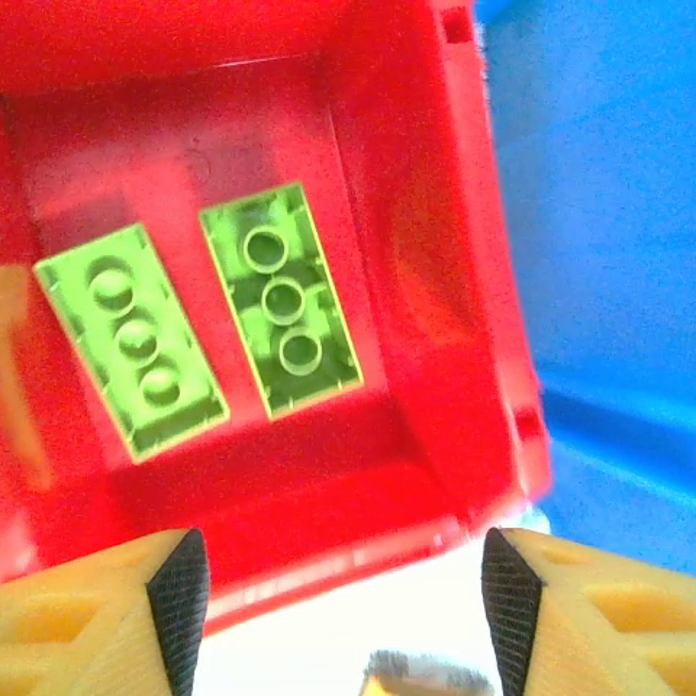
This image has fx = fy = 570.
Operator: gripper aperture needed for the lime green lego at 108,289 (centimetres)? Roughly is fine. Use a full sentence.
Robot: In reality, the lime green lego at 108,289 is 3 centimetres wide.
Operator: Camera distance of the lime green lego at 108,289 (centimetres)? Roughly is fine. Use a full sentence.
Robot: The estimated depth of the lime green lego at 108,289 from the camera is 16 centimetres.
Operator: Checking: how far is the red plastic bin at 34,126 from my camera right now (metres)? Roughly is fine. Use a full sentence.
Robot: The depth of the red plastic bin at 34,126 is 0.16 metres.
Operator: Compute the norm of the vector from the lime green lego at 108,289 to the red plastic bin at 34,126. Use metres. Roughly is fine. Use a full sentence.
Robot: The distance from the lime green lego at 108,289 to the red plastic bin at 34,126 is 0.05 metres.
